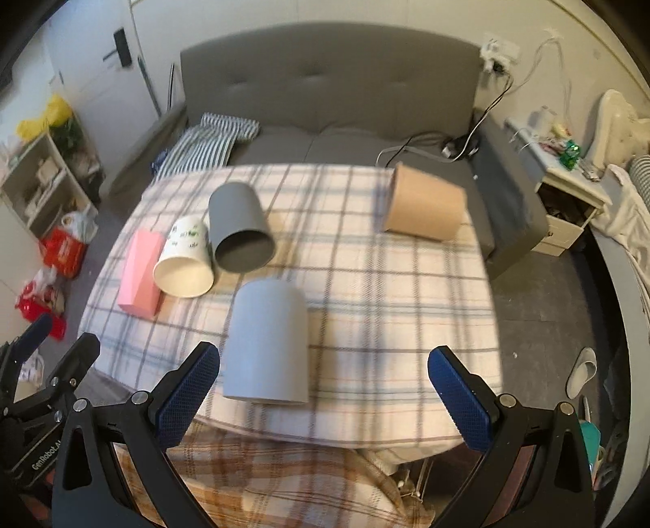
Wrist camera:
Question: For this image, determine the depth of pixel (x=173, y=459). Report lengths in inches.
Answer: ~6.5 inches

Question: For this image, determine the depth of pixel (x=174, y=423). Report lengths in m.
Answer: ~0.060 metres

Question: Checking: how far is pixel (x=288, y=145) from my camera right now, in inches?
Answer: ~31.3 inches

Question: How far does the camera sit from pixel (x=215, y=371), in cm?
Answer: ~9.9 centimetres

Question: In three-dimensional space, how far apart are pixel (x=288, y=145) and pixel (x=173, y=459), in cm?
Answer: ~90.0 centimetres

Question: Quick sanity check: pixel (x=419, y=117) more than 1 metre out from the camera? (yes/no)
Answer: no

